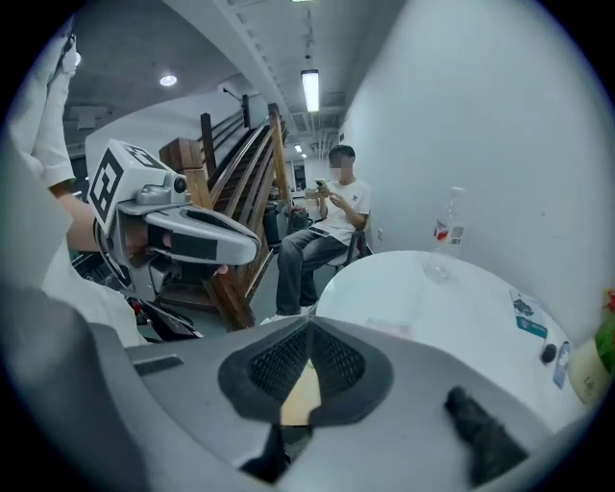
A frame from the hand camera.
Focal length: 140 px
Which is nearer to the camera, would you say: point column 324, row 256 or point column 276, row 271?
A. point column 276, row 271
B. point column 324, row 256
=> B
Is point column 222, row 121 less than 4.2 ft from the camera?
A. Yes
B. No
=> B
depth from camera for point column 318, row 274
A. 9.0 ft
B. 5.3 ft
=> B
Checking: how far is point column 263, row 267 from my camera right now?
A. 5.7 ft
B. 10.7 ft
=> A
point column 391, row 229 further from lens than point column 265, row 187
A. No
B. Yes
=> A
